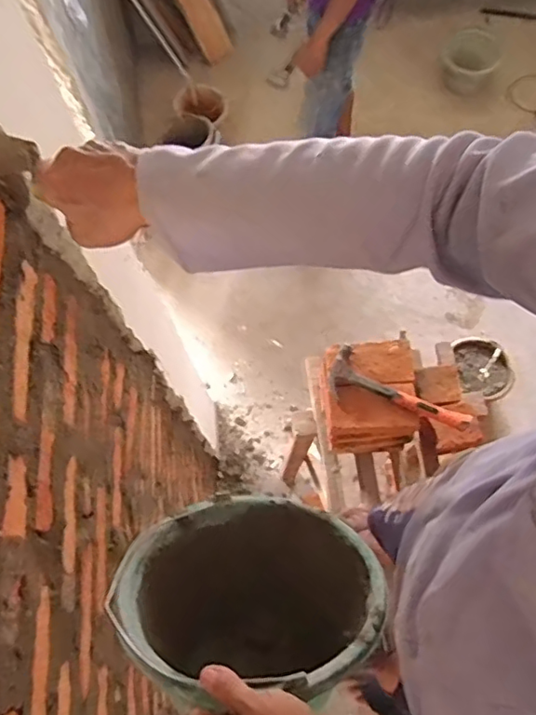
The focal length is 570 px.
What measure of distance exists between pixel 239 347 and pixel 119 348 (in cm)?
139.5

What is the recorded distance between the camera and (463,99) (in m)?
2.576

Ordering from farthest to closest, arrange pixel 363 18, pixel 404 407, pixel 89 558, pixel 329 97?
1. pixel 329 97
2. pixel 363 18
3. pixel 404 407
4. pixel 89 558

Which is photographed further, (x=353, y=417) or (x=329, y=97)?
(x=329, y=97)

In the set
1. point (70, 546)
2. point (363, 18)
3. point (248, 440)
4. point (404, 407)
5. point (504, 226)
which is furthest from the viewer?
point (248, 440)

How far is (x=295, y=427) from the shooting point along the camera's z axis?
4.793 ft

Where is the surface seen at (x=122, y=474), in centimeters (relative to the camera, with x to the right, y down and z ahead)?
(-24.0, 19.3, 94.8)

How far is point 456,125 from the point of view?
257.0 cm

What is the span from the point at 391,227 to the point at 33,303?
43.4 cm

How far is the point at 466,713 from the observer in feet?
1.073

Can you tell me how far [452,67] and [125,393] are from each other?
233.4 cm

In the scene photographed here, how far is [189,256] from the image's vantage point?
0.460 metres

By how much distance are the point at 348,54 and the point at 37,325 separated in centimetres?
155.8

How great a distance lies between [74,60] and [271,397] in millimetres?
1334

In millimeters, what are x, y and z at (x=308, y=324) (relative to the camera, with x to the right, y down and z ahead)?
(172, -140, 2434)

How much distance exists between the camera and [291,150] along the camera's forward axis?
1.283 feet

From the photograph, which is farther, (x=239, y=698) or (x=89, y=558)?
(x=89, y=558)

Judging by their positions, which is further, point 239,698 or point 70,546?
point 70,546

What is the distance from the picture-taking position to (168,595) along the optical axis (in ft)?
2.293

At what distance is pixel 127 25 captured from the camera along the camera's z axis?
2.307 m

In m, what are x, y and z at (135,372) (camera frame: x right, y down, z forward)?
(-0.244, 0.028, 1.055)

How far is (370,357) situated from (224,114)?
6.093ft

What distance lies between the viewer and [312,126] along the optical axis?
1.992 metres
